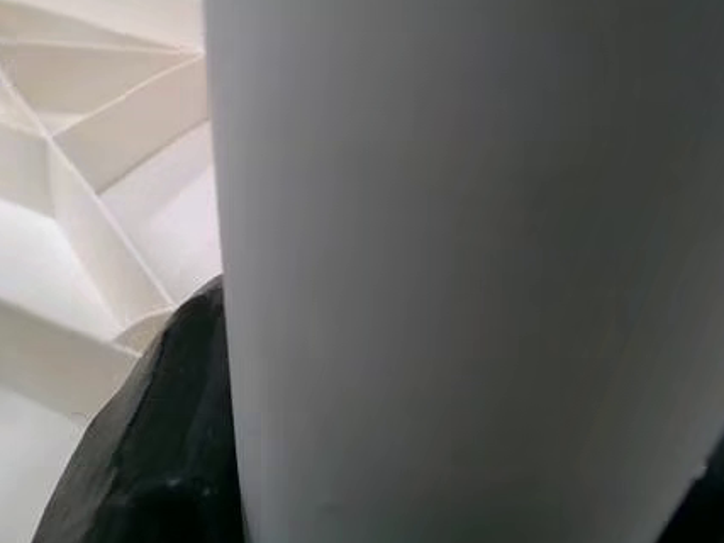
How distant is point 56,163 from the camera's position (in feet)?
0.762

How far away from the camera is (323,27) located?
0.046 meters

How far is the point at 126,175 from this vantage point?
0.825ft

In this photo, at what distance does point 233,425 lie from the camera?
63 millimetres

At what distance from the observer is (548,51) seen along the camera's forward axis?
0.138 feet

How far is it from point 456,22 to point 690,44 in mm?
14

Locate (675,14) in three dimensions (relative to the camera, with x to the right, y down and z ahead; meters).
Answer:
(0.019, -0.016, 0.041)

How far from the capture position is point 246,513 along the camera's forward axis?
62mm

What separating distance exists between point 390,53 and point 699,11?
0.019 m

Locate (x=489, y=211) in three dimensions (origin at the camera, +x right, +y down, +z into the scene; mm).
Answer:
(9, -4, 48)

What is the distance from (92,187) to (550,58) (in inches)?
8.92

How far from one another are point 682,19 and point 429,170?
0.059 feet

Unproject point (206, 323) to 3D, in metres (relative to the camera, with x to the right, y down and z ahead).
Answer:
(-0.016, 0.005, 0.069)

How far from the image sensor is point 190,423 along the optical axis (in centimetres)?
6.1

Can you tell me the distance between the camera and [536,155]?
46 millimetres

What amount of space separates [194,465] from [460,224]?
3.0 cm

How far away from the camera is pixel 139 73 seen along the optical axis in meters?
0.277
